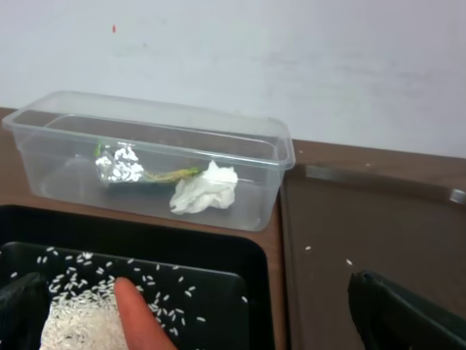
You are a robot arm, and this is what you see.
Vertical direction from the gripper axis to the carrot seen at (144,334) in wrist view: down
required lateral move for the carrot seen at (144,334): left
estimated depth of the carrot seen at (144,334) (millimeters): 216
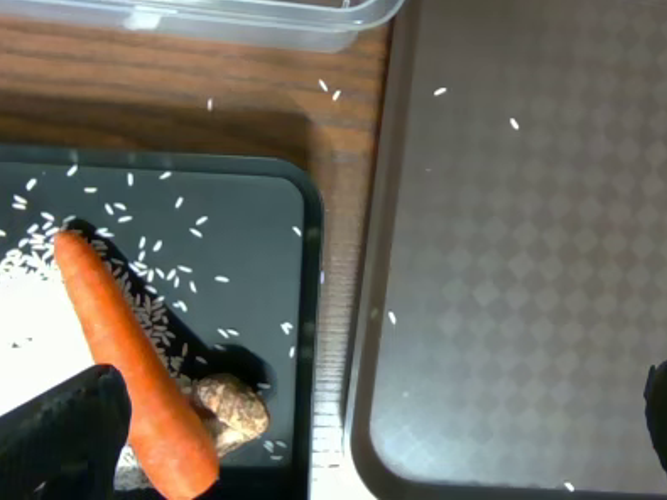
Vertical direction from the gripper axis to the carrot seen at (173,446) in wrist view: down
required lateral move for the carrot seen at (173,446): left
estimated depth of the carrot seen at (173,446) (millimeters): 241
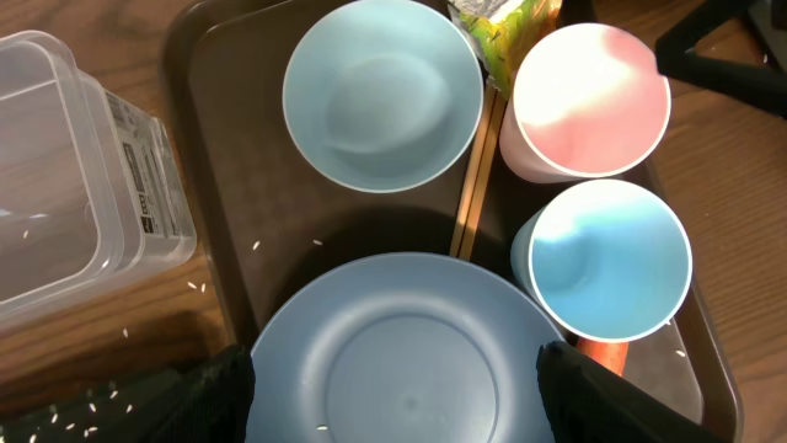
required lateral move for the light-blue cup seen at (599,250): right
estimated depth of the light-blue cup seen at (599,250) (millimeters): 251
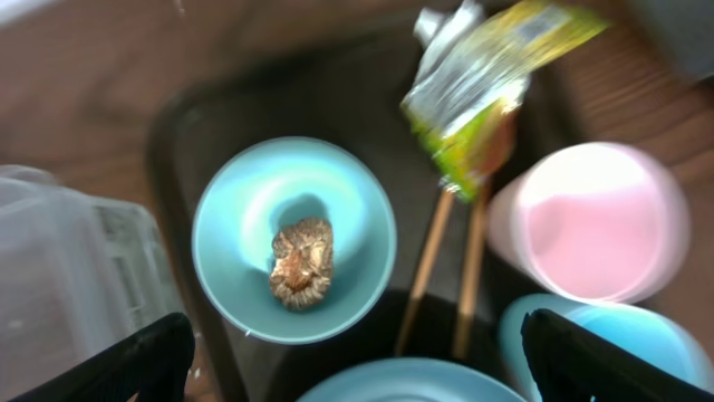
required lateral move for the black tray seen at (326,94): left
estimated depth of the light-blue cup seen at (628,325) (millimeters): 175
